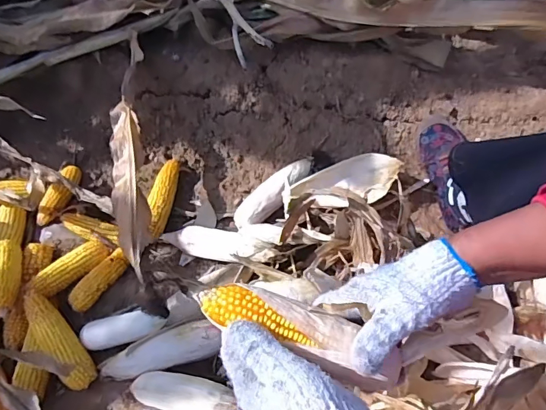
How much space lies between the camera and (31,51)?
3.006 ft

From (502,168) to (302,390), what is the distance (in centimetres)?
44.1

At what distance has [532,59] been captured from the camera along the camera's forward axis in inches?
36.00

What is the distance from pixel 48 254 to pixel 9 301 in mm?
128

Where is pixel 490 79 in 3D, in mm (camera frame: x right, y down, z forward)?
(436, -251, 885)

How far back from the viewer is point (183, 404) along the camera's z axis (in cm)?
62.4

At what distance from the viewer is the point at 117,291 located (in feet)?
2.593

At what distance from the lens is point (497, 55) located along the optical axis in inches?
36.56

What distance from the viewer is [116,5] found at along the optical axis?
0.928 m

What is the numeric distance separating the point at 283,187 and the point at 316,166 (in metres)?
0.081

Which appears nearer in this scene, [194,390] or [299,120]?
[194,390]

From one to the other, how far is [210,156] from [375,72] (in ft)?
1.276

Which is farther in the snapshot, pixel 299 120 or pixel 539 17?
pixel 299 120

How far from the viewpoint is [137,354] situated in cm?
69.4

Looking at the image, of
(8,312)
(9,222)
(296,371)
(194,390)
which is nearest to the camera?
(296,371)

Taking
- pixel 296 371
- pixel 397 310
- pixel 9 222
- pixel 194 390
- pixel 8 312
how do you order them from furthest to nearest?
pixel 9 222 → pixel 8 312 → pixel 194 390 → pixel 397 310 → pixel 296 371

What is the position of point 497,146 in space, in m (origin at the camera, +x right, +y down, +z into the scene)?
(0.297, -0.076, 0.580)

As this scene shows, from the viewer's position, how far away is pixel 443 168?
0.796 meters

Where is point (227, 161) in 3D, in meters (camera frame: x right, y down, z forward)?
(-0.098, -0.093, 0.940)

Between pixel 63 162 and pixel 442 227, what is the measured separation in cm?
81.6

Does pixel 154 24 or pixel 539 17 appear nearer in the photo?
pixel 539 17

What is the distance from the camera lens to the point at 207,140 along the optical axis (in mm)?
965

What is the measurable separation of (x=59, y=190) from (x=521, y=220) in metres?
0.861
